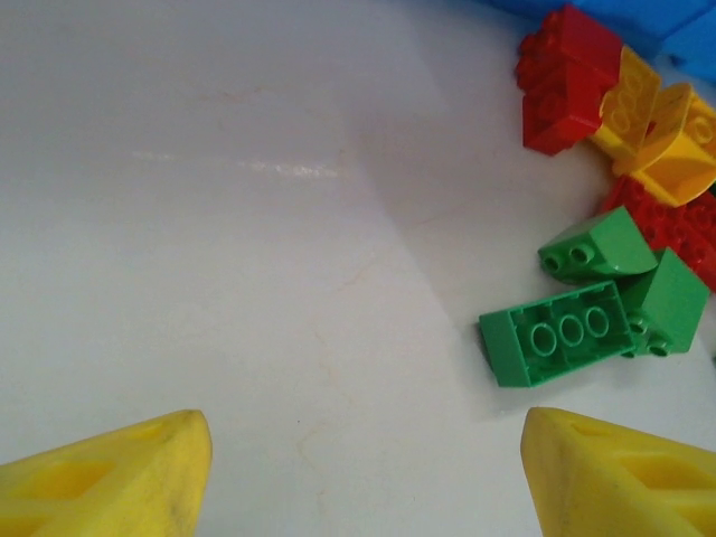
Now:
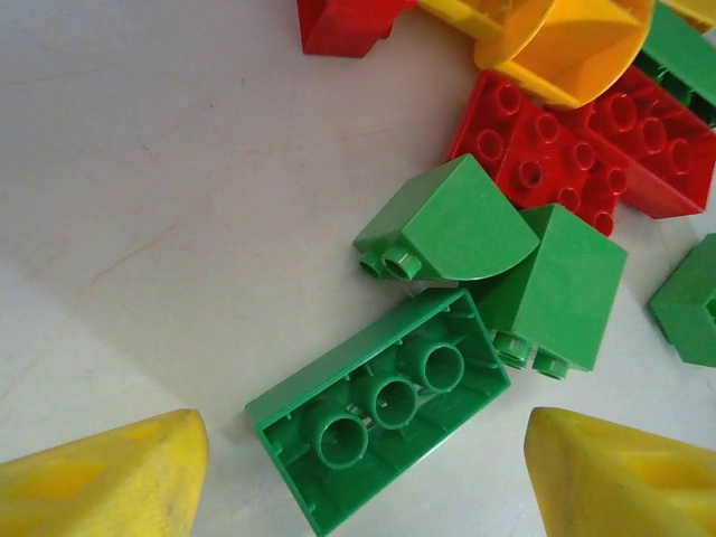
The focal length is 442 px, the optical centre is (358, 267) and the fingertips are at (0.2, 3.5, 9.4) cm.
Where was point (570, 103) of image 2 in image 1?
[672, 203]
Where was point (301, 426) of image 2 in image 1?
[525, 321]
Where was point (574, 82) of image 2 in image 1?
[675, 191]
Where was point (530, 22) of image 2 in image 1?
[656, 152]
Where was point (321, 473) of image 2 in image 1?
[531, 354]
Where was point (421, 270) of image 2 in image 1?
[594, 258]
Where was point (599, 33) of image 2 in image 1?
[693, 166]
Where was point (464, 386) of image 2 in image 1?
[606, 339]
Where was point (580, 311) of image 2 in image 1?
[681, 312]
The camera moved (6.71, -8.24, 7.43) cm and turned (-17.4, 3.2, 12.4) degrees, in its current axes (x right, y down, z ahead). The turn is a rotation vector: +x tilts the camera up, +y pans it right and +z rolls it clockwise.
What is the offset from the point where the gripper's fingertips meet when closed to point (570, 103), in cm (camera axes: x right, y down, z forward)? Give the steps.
Same point in image 1: (672, 203)
Lens distortion: small
With the camera's turn undone = (672, 203) rotated by (17.4, -3.2, -12.4) degrees = (634, -11)
Parallax in y = -11 - 103 = -114 px
Pixels from centre = -11 - 267 = -278 px
Depth = (focal length × move down - pixels from centre × move ahead) / parallax = (442 × (-8.24) - (-278) × 7.43) / (-114) = (-3642.08 - (-2065.54)) / (-114) = -1576.54 / (-114) = 13.8 cm
Right of the camera = (x - centre x) × depth / focal length = (570 - 358) × 13.8 / 442 = 6.6 cm
Down from the camera = (y - centre y) × depth / focal length = (103 - 267) × 13.8 / 442 = -5.1 cm
Offset = (right, down, depth) - fingertips = (6.6, -5.1, 13.8) - (0.2, 3.5, 9.4) = (6.4, -8.6, 4.4) cm
Between the fingers? no
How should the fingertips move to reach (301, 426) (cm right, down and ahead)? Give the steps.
Same point in image 1: (525, 321)
Lens distortion: small
With the camera's turn undone = (525, 321) rotated by (17.4, -3.2, -12.4) degrees = (494, 152)
Parallax in y = 152 - 426 = -274 px
Pixels from centre = 152 - 267 = -115 px
Depth = (focal length × move down - pixels from centre × move ahead) / parallax = (442 × (-8.24) - (-115) × 7.43) / (-274) = (-3642.08 - (-854.45)) / (-274) = -2787.63 / (-274) = 10.2 cm
Right of the camera = (x - centre x) × depth / focal length = (301 - 358) × 10.2 / 442 = -1.3 cm
Down from the camera = (y - centre y) × depth / focal length = (426 - 267) × 10.2 / 442 = 3.7 cm
Offset = (right, down, depth) - fingertips = (-1.3, 3.7, 10.2) - (0.2, 3.5, 9.4) = (-1.5, 0.2, 0.8) cm
Between the fingers? maybe
